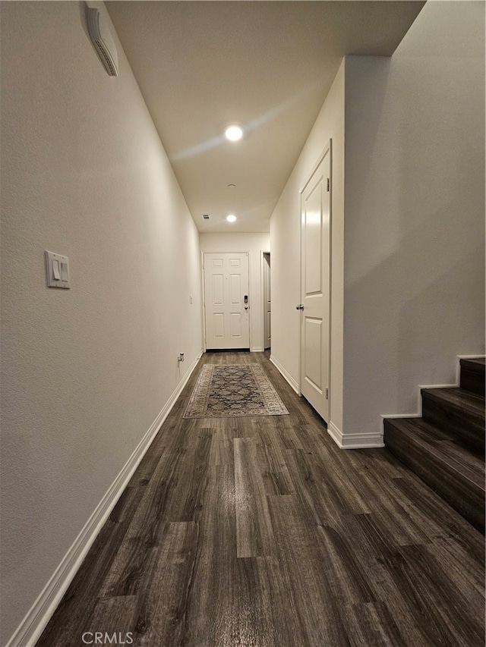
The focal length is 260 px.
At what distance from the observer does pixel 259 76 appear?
166 cm

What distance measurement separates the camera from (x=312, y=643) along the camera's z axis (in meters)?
0.70

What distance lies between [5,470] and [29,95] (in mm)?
1018

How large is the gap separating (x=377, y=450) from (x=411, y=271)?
3.71 ft

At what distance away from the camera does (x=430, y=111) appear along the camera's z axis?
5.22 ft

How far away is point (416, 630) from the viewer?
72 centimetres

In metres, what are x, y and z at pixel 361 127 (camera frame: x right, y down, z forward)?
(0.71, -1.17, 1.57)

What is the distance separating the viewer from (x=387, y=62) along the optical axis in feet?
5.11

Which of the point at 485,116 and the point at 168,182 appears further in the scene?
the point at 168,182

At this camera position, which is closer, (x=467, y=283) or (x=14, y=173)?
(x=14, y=173)

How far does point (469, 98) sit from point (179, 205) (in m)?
2.65

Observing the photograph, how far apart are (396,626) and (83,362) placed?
4.20 feet

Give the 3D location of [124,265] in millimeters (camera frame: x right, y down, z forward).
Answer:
(-644, -317, 1430)

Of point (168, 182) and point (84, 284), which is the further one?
point (168, 182)

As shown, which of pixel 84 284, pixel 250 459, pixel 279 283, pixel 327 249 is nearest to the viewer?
pixel 84 284

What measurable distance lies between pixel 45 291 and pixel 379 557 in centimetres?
144

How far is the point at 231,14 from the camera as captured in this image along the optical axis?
4.25 feet

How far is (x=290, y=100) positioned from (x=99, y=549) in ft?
8.93

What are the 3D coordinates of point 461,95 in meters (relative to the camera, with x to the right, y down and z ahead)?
(1.33, -1.39, 1.60)

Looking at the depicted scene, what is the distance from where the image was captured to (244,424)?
204cm

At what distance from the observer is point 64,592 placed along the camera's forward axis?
2.73 ft

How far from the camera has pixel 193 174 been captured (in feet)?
9.51

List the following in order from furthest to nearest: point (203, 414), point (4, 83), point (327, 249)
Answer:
1. point (203, 414)
2. point (327, 249)
3. point (4, 83)
